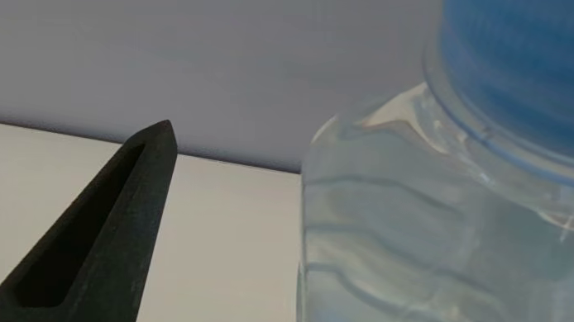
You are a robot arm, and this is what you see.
(1) Which has more distance from the camera: the spot at 59,49 or the spot at 413,19?
Solution: The spot at 59,49
(2) Is it more than 0.1 meters from the camera to the spot at 97,305? Yes or no?
Solution: No
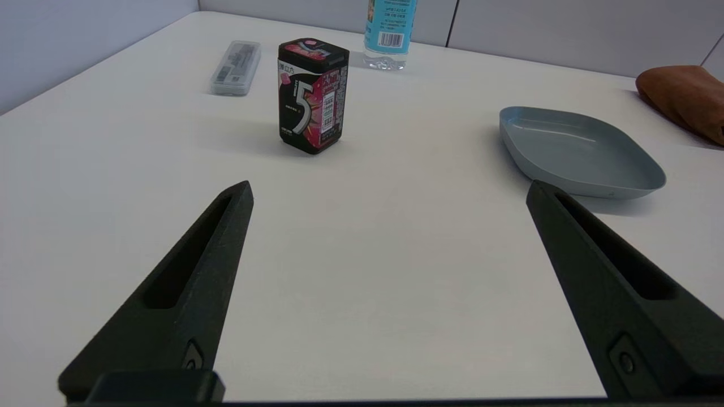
(3) Which has more distance from the camera: the dark gum box at 312,94 or the spot at 580,177?
Solution: The spot at 580,177
(4) Is it more than 0.34 meters from the camera to the spot at 528,20? Yes or no?
Solution: Yes
